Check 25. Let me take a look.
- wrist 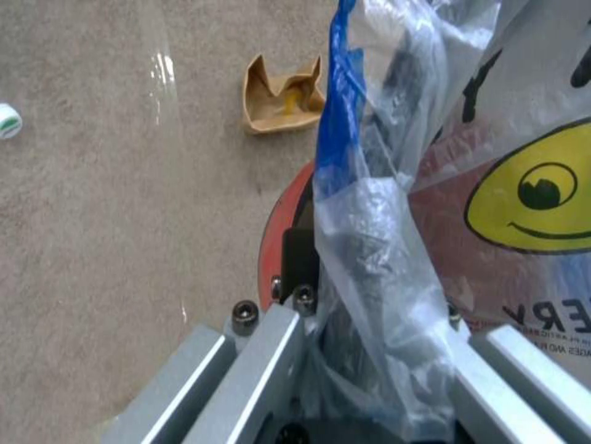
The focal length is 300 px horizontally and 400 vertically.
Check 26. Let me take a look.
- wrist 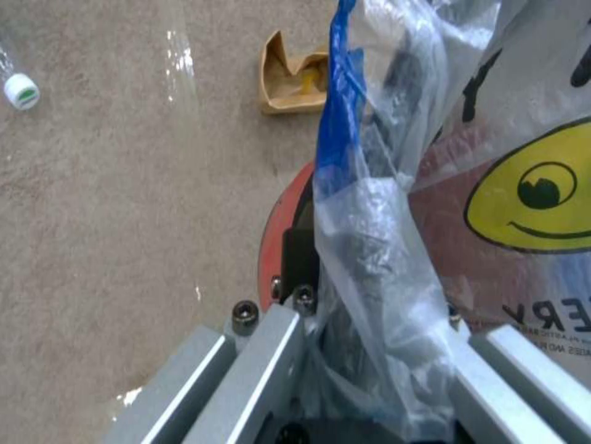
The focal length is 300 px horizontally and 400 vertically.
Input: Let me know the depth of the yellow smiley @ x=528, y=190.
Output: 13.8 centimeters from the camera.
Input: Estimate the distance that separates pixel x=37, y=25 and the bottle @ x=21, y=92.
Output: Best guess: 10.7 centimeters.
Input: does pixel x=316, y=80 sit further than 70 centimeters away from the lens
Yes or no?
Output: no
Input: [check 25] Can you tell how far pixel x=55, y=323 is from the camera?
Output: It's roughly 37.4 centimeters from the lens.
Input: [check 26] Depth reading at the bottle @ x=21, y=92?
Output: 37.7 centimeters.
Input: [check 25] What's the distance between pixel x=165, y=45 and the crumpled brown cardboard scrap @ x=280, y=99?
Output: Approximately 20.3 centimeters.
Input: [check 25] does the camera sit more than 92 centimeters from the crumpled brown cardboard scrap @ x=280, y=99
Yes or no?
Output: no
